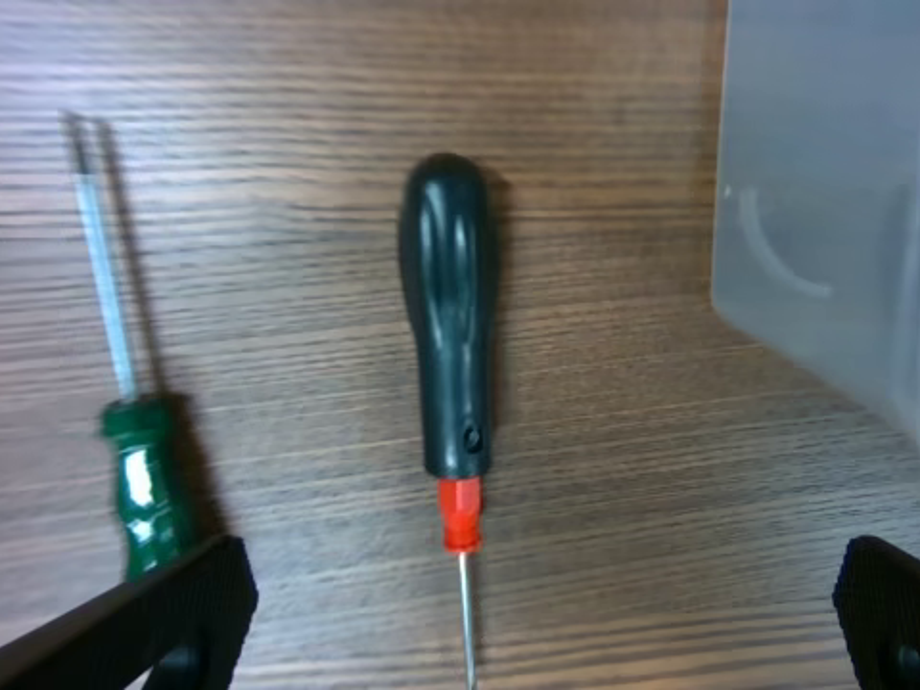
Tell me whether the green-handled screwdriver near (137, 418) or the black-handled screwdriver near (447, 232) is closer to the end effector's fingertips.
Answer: The black-handled screwdriver.
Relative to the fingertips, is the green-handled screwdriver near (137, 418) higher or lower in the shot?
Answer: Higher.
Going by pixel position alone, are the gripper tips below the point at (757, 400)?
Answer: Yes.
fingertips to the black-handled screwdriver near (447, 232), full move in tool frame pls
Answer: Left by 2.2 cm, up by 3.3 cm, forward by 6.8 cm.
